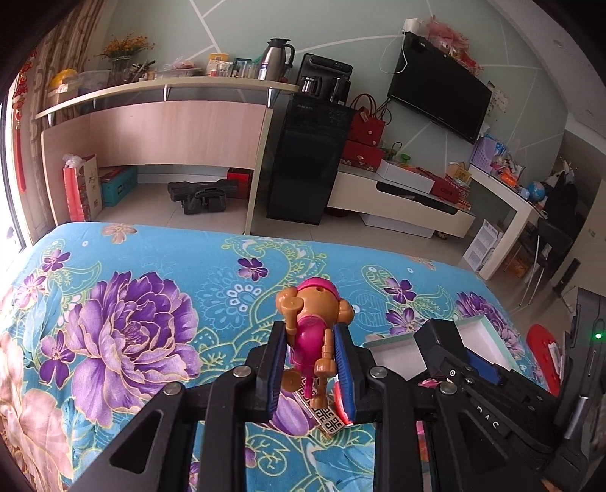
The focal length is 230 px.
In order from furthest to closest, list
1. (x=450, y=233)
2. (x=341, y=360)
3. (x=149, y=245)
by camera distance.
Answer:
(x=450, y=233) > (x=149, y=245) > (x=341, y=360)

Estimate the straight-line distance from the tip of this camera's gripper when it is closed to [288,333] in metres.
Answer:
0.018

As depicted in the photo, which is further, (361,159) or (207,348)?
(361,159)

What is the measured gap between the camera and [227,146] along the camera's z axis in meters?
1.144

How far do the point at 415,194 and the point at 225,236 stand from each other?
4.588 feet

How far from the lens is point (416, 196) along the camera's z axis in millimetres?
1402

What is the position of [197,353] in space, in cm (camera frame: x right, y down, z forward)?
(-11.8, 9.3, 21.8)

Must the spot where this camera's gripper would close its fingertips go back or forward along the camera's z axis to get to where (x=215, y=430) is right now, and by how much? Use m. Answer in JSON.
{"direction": "back", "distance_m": 0.082}

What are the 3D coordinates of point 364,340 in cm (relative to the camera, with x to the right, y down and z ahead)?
(7.5, 9.7, 28.9)

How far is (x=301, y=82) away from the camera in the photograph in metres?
0.942

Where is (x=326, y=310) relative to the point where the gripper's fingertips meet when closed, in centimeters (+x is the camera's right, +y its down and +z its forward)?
(1.1, -1.1, -0.4)

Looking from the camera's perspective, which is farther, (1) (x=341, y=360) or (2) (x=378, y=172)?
(2) (x=378, y=172)

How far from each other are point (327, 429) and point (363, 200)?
1334 mm

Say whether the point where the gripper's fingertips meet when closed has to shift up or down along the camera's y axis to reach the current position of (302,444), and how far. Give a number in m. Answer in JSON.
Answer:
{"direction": "down", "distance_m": 0.134}

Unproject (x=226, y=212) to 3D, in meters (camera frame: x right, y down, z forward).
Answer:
(-0.452, -0.306, 1.220)

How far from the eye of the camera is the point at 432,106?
1155 millimetres

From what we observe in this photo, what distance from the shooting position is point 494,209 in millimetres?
1905

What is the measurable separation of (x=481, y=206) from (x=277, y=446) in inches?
102.79

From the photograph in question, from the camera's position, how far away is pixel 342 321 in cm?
13.1

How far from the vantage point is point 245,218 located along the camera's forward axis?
48.05 inches

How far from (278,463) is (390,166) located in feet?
4.902

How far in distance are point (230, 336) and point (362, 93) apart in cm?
156.7

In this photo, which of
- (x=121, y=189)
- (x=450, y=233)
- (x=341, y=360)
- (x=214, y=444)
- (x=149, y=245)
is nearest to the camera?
(x=214, y=444)

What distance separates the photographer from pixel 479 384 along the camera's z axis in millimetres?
103

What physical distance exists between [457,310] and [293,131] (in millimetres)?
1040

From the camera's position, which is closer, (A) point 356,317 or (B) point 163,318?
(B) point 163,318

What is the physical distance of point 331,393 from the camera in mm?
226
